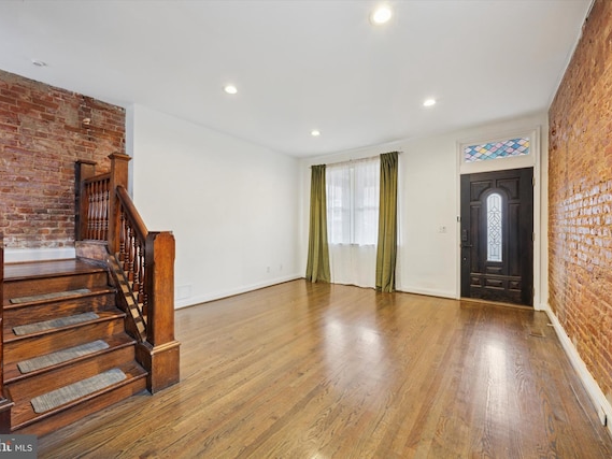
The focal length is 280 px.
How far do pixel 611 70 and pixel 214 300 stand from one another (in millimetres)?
4896

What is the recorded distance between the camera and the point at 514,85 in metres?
3.12

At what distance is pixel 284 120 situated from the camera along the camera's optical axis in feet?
13.8

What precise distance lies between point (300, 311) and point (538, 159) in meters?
4.00

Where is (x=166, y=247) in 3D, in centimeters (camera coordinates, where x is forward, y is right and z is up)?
(207, -104, -14)

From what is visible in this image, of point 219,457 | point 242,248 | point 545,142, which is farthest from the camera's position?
point 242,248

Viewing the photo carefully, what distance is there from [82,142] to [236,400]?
3.58 metres

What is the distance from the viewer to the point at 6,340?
1754 millimetres

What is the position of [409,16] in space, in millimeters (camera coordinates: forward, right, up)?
(2094, 777, 1601)

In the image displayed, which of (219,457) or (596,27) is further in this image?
(596,27)

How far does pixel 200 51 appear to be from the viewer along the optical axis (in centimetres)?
253

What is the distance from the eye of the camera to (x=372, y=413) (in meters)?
1.80

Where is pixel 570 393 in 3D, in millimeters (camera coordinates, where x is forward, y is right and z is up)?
(1985, 1890, -1175)

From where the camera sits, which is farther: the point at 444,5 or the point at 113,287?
the point at 113,287

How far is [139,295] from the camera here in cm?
220

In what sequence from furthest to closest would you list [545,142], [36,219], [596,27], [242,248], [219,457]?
[242,248]
[545,142]
[36,219]
[596,27]
[219,457]

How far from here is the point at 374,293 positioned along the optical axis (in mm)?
5016

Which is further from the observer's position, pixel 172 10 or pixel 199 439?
pixel 172 10

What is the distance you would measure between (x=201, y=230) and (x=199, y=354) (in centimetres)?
223

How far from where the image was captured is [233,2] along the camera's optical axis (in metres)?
1.99

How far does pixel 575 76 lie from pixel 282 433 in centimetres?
369

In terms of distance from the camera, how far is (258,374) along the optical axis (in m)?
2.27

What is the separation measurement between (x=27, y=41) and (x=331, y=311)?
4.26 m
